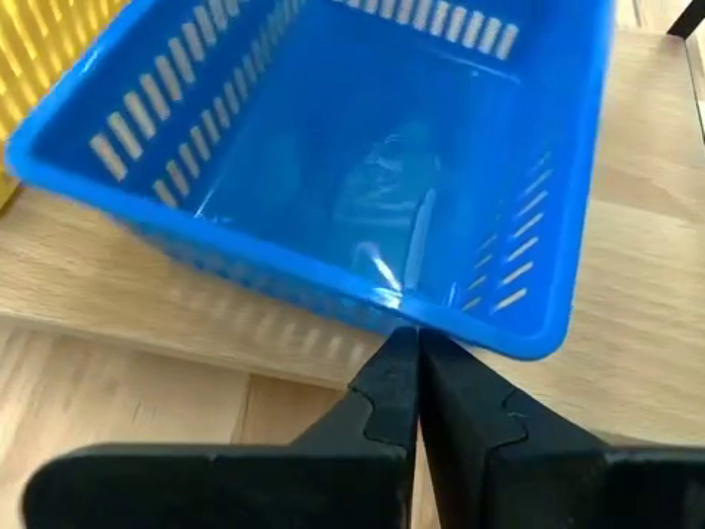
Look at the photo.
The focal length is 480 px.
The additional distance from the camera to the surface at column 331, row 80, beyond the surface at column 579, row 360, is 0.050 m.
Comparing the surface at column 338, row 425 with the surface at column 140, row 296, the nearer to the camera is the surface at column 338, row 425.
Seen from the camera, the surface at column 356, row 396 lies at a depth of 0.071 m.
As the crow flies, the surface at column 623, row 181 to the surface at column 579, row 360 is 0.084 m.
From the viewpoint of this photo, the surface at column 623, row 181 is 0.186 m away.
Looking through the camera, the surface at column 632, row 244 is about 0.172 m away.
